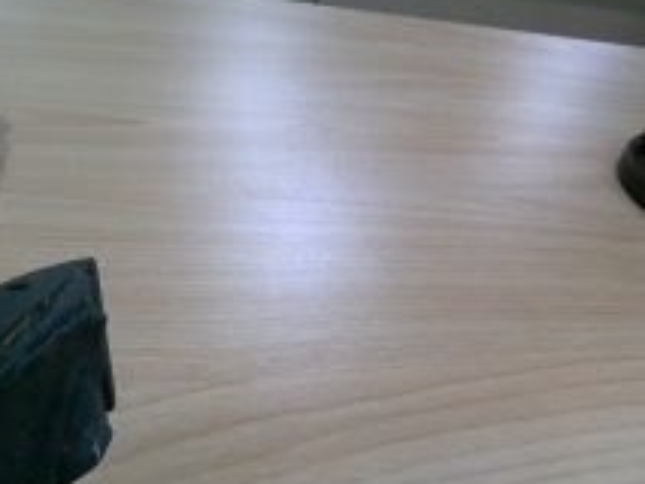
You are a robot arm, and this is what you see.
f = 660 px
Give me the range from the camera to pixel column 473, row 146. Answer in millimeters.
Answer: 322 mm
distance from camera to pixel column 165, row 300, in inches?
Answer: 7.7 in
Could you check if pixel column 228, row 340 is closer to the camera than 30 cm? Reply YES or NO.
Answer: YES
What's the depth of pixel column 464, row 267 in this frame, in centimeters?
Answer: 23.7 cm
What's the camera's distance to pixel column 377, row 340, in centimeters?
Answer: 19.7 cm
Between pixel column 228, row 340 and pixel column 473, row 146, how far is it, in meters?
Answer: 0.185 m
